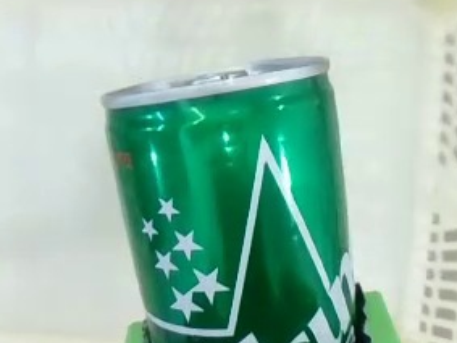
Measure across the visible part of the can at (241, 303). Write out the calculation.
True size ≈ 4.5 cm
Edge pixels: (147, 320), (352, 284)
Apparent size = √((352 - 147)² + (320 - 284)²) = 208 px
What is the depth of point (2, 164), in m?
0.360
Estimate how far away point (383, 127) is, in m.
0.363
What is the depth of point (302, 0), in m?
0.346
